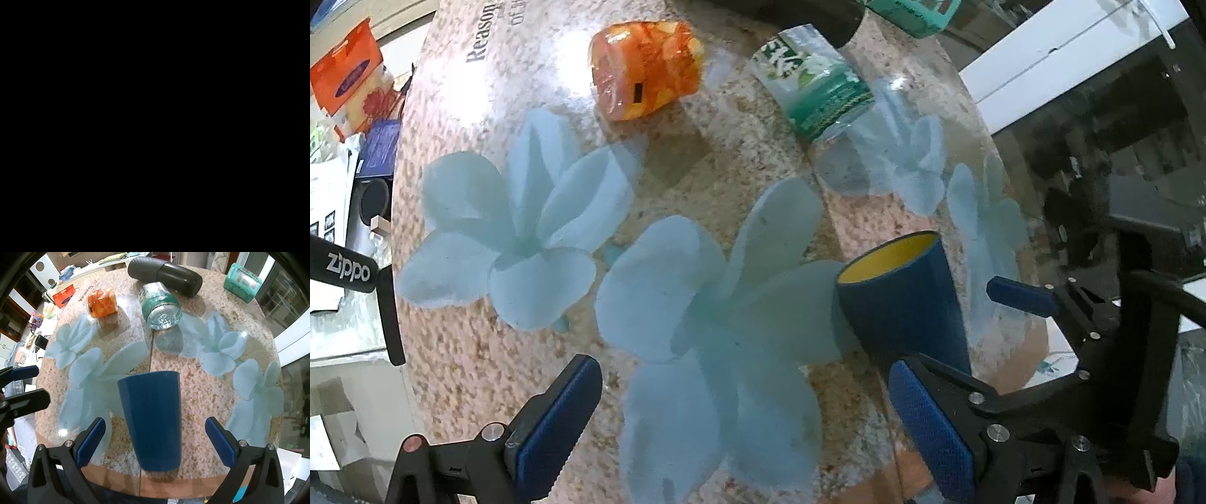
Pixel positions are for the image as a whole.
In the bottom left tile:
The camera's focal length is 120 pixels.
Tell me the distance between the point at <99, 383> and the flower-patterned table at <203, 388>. The actual distance between the point at <99, 383> and the flower-patterned table at <203, 388> is close to 17.7 centimeters.
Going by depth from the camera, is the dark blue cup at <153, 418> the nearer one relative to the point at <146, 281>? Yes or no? Yes.
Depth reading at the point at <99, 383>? From the lens, the point at <99, 383> is about 19.4 centimeters away.
